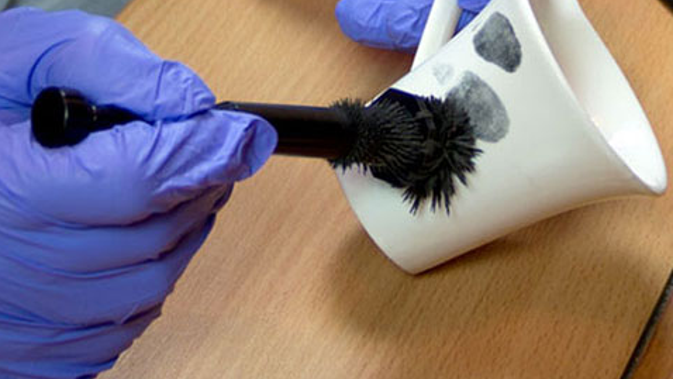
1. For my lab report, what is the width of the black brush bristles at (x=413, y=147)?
about 3.1 centimeters
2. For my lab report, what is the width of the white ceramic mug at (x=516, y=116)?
about 8.7 centimeters
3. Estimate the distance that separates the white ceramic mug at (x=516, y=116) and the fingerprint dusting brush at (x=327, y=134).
about 5.7 centimeters
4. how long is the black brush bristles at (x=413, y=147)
about 4.8 centimeters
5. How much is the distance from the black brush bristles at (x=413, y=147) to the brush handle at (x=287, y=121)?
about 4.6 centimeters
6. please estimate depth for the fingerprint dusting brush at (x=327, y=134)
about 39.4 centimeters
